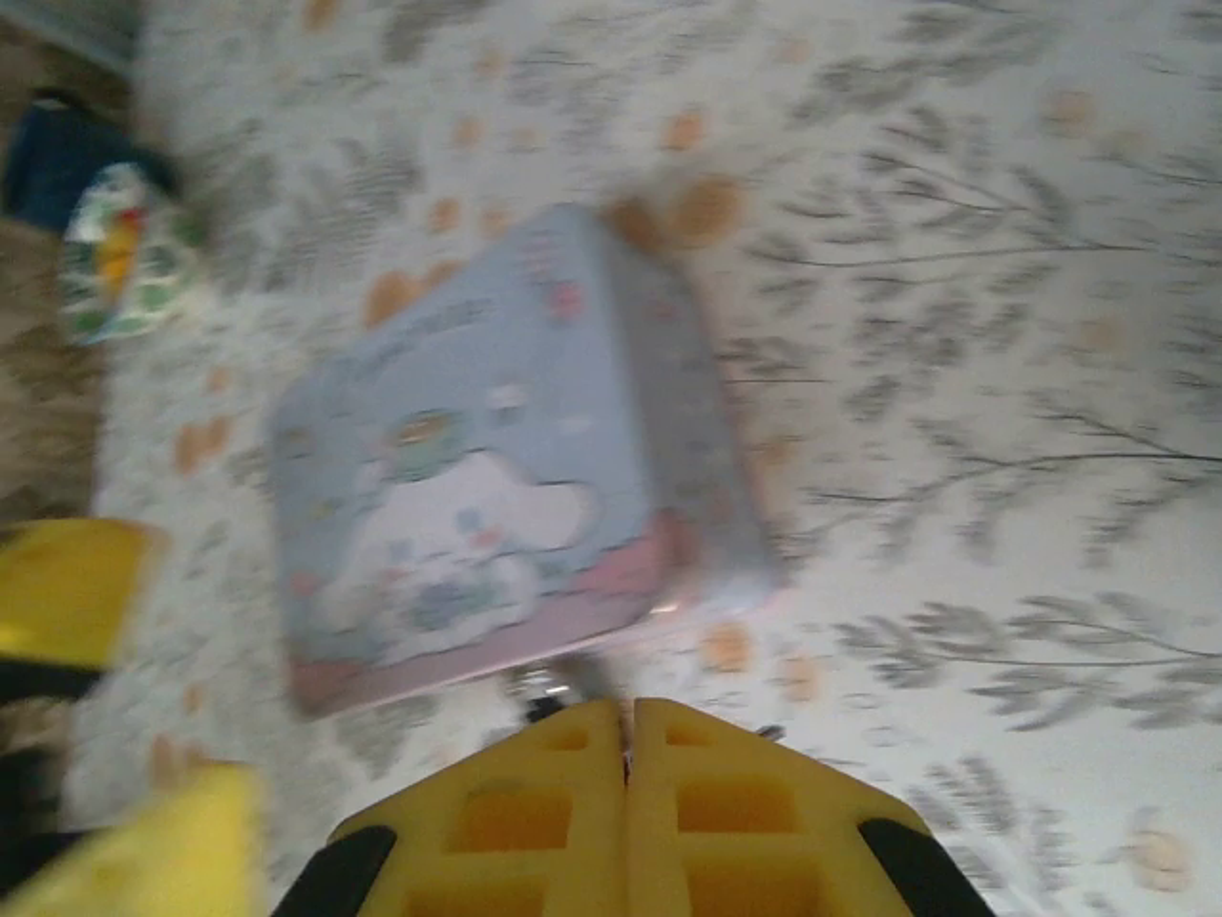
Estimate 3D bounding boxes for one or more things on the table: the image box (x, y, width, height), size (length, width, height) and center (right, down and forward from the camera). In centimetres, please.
- light blue tin box: [269, 204, 512, 509], [16.7, 12.5, 7.6], [-3.8, 1.3, 27.3] cm

